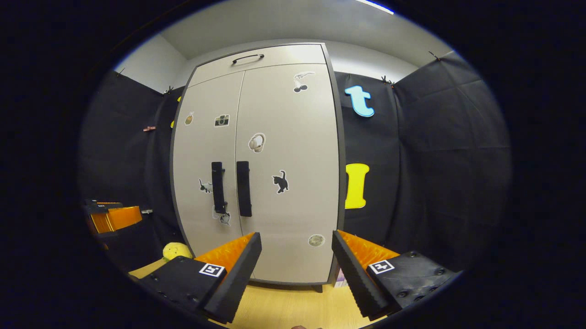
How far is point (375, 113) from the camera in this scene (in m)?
0.845

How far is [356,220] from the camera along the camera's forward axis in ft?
2.742

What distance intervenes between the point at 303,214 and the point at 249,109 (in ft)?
1.095

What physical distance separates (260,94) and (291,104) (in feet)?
0.315

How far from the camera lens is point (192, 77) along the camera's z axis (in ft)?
1.227

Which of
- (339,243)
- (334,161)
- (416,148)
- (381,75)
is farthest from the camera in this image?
(381,75)

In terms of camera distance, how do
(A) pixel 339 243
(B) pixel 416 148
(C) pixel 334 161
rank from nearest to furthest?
(A) pixel 339 243
(C) pixel 334 161
(B) pixel 416 148

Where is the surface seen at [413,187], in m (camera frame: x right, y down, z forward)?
(0.776, 0.144, 0.714)

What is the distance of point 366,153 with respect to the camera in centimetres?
83.5

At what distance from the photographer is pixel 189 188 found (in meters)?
0.365

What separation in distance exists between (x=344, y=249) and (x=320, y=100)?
35.4 centimetres

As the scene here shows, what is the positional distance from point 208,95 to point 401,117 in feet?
3.856

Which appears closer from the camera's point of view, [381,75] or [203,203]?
[203,203]

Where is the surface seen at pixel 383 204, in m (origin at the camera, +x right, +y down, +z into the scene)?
(0.605, 0.278, 0.826)

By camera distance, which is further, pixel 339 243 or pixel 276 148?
pixel 276 148

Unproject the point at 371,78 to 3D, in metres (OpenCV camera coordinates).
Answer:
(0.641, -0.834, 0.862)

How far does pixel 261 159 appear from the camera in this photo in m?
0.343

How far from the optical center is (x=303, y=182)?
33.4 centimetres

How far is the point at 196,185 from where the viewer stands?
362 millimetres

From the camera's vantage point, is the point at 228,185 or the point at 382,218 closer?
the point at 228,185

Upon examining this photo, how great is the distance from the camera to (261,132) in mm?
343

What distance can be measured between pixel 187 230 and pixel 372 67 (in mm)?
1886

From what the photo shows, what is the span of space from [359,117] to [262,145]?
0.777 meters
